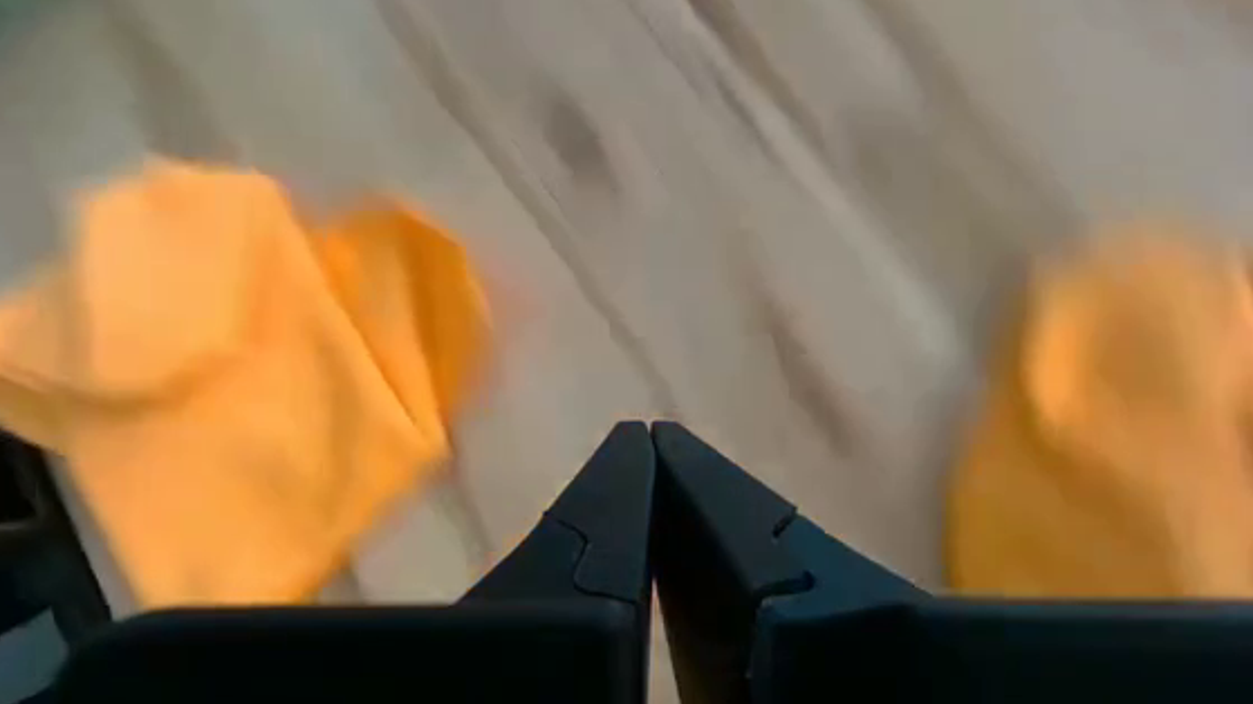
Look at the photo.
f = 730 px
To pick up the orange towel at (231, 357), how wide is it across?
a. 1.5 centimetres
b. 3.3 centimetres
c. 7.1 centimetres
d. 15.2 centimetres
d

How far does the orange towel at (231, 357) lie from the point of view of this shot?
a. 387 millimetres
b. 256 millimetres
b

